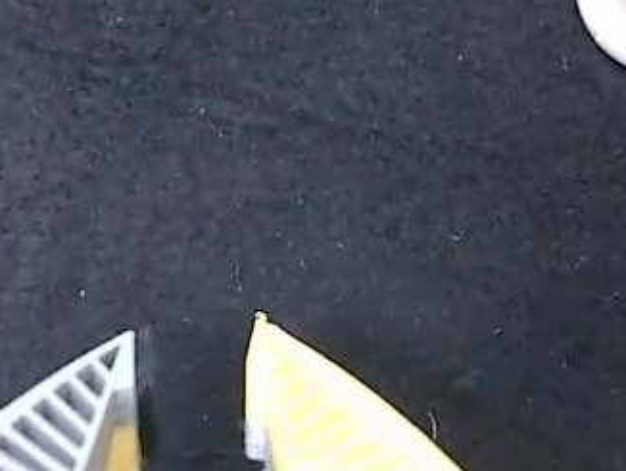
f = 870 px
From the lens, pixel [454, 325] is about 16.0 cm away.
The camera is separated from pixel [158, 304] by 15.0 cm.
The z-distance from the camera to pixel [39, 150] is 15.5 cm.
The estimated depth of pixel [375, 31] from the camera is 17.7 cm.
